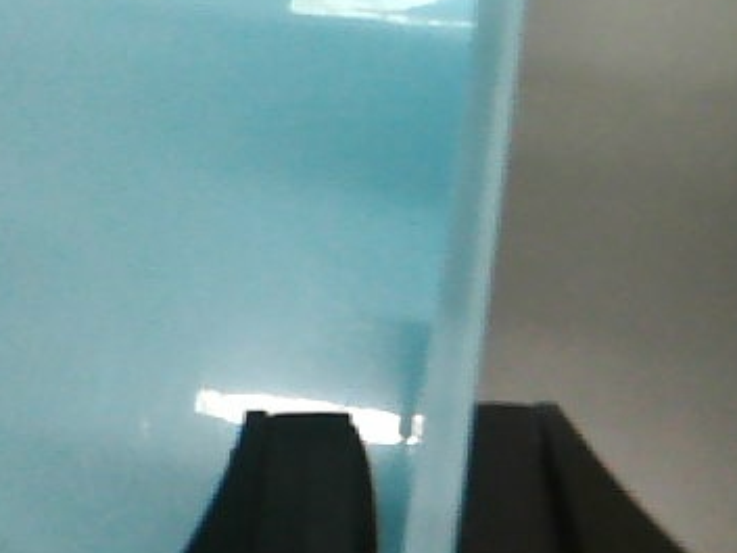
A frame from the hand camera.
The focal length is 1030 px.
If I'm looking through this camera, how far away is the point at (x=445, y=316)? about 17.3 centimeters
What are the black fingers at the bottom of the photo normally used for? They are normally used for grasping and holding objects.
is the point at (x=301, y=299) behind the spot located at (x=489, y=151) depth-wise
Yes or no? yes
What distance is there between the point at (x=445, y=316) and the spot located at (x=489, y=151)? about 4.6 centimeters
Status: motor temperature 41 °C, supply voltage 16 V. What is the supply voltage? The supply voltage is 16 V.
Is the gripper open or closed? At least partly open
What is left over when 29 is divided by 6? 5
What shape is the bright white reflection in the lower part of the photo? It is a long, thin strip.
